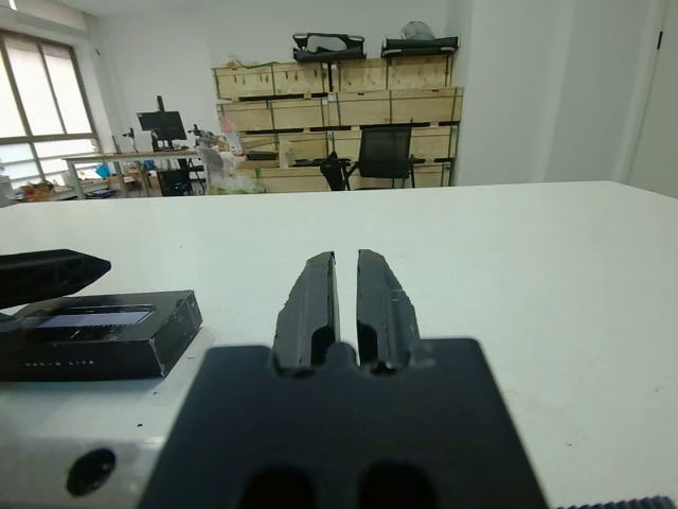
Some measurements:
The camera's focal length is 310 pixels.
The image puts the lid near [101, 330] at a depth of 6.9 inches.
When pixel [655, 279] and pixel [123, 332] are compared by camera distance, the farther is pixel [655, 279].
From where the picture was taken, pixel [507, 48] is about 84.1 inches away.
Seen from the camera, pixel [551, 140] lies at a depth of 89.9 inches.
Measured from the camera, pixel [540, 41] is 82.0 inches away.
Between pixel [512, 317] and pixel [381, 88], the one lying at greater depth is pixel [381, 88].
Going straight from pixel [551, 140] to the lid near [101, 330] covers 111.5 inches.
